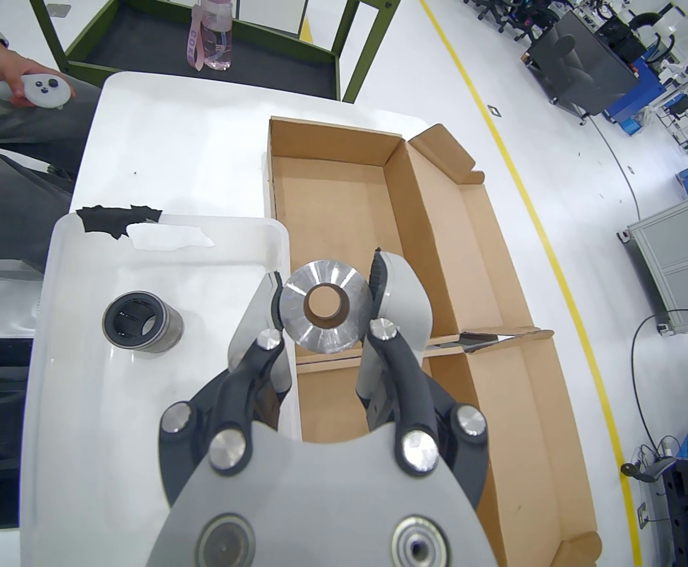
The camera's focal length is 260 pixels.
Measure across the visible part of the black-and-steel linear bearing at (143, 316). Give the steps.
Real span ≈ 5.2 cm
Edge pixels: (138, 350), (147, 292)
Apparent span = √((147 - 138)² + (350 - 292)²) = 59 px
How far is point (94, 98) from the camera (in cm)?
45.5
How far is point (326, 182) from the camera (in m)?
0.416
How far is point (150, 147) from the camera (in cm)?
35.6
